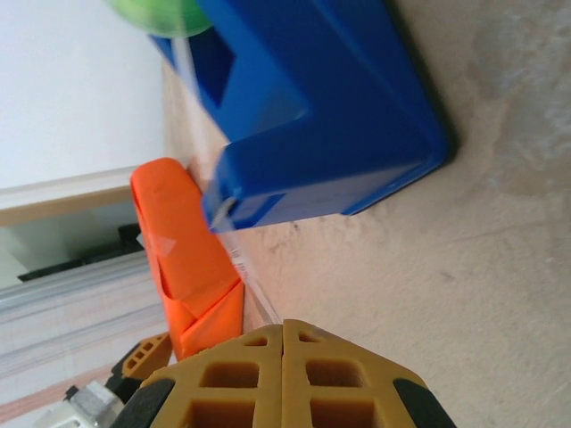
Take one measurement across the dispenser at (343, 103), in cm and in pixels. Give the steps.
Physical span: about 7.6 cm
Edges: (210, 116), (431, 96)
Span in the image = sqrt((431 - 210)^2 + (116 - 96)^2) = 222 px
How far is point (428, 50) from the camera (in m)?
0.10
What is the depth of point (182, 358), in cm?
36.1
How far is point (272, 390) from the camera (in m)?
0.06
